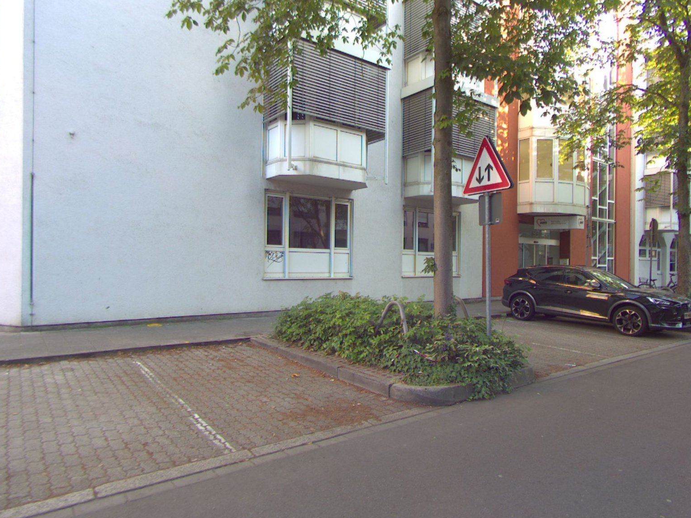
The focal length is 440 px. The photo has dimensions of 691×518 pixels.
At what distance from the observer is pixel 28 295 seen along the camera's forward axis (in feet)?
26.0

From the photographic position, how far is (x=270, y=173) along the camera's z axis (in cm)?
1054

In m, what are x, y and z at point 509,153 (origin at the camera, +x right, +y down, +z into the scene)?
(2.17, -1.34, 5.90)

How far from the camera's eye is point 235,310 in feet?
34.1

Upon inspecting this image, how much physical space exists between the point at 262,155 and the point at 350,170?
2172 millimetres

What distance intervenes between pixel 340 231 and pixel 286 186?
346 centimetres

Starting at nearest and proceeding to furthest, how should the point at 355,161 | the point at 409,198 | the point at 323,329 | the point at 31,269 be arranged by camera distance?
the point at 323,329
the point at 31,269
the point at 355,161
the point at 409,198

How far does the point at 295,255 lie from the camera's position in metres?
11.5

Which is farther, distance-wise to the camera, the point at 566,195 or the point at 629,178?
the point at 629,178

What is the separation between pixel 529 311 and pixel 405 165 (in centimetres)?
558

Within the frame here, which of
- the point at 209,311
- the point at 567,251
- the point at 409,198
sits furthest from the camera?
the point at 567,251

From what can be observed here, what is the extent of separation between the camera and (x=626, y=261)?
24356 millimetres

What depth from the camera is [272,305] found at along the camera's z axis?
35.9 feet

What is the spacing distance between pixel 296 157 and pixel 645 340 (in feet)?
27.6

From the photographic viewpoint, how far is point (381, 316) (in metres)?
7.16

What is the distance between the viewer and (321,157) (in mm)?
10377

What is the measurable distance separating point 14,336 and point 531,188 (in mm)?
16683

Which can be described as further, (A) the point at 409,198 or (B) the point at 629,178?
(B) the point at 629,178

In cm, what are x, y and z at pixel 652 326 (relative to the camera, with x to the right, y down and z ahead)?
(759, 161, 1110)

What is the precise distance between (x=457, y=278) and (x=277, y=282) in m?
6.94

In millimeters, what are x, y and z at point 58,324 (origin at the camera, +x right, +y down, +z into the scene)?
(-5389, 1169, 8249)

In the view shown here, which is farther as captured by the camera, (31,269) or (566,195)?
(566,195)

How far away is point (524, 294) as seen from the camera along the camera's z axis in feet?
40.9
